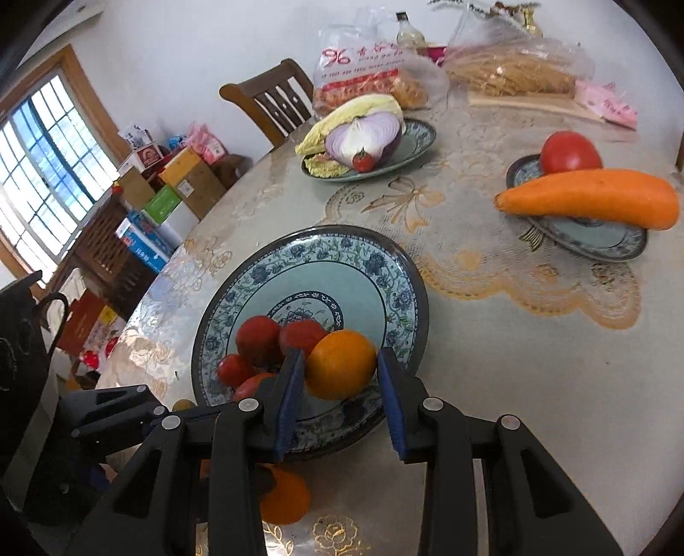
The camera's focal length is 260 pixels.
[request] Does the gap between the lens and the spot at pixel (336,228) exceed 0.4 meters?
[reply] No.
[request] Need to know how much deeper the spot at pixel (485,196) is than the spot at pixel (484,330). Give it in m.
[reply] 0.062
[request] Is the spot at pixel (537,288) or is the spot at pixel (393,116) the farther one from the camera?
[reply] spot at pixel (393,116)
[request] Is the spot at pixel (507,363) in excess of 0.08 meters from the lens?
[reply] Yes.
